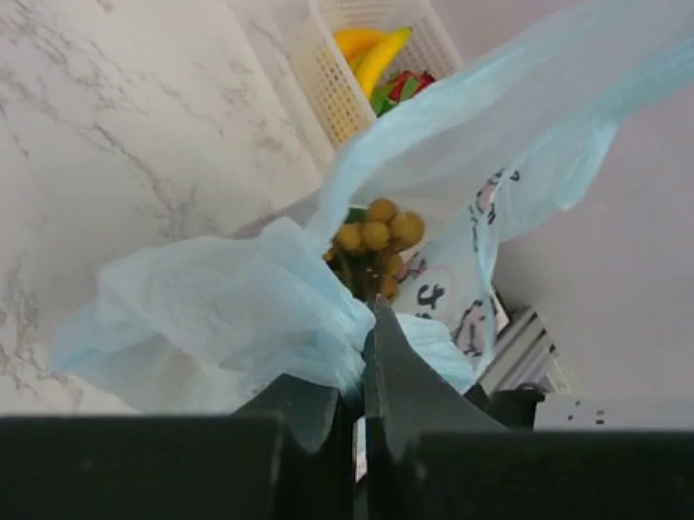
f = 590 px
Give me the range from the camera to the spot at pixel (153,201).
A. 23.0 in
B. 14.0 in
A
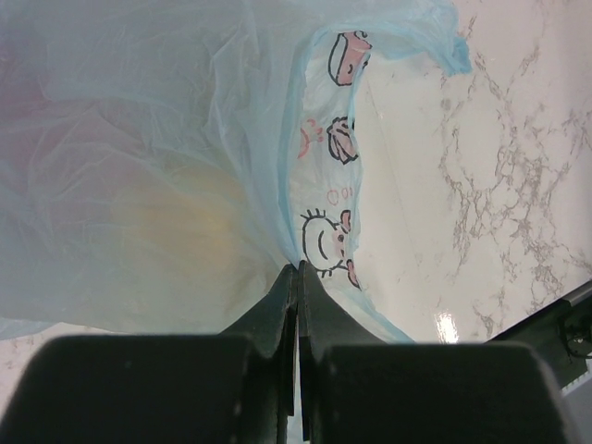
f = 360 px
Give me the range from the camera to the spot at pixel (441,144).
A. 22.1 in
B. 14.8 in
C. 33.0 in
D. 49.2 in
B
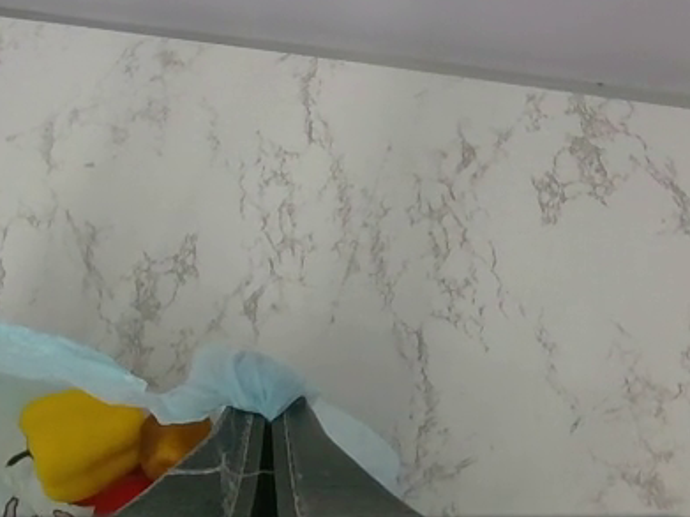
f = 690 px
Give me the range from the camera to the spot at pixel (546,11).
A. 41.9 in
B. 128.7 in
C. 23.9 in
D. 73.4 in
C
